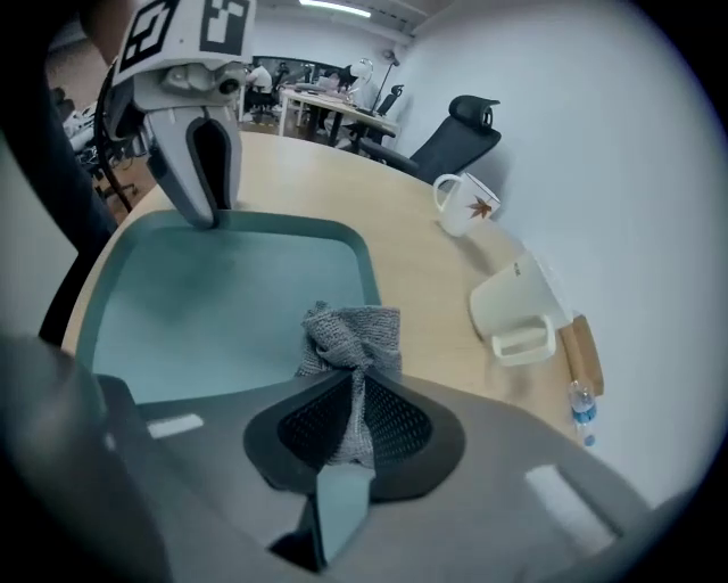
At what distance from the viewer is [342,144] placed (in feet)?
6.50

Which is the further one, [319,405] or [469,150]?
[469,150]

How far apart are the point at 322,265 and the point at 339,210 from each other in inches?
3.72

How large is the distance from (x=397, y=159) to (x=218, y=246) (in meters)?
0.64

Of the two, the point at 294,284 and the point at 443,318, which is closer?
the point at 294,284

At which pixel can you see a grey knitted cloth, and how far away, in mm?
[352,329], 121 mm

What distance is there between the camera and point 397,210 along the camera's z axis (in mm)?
254

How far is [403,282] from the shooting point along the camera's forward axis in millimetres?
179

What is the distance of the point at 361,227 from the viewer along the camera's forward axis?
201 mm

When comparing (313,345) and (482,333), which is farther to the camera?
(482,333)

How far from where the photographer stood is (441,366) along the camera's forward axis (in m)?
0.14

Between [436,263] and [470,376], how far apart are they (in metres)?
0.14

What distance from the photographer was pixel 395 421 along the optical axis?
73mm

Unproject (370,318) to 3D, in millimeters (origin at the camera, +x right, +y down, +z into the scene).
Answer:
(5, 22, 124)

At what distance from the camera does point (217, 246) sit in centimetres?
12.4

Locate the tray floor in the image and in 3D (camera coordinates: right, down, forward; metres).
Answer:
[226,308], at (-0.100, 0.015, 0.107)

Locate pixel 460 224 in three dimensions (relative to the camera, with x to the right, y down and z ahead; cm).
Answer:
(16.0, -10.4, 25.1)

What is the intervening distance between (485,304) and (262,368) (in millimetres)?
222

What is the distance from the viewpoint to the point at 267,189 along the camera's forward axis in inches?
7.19
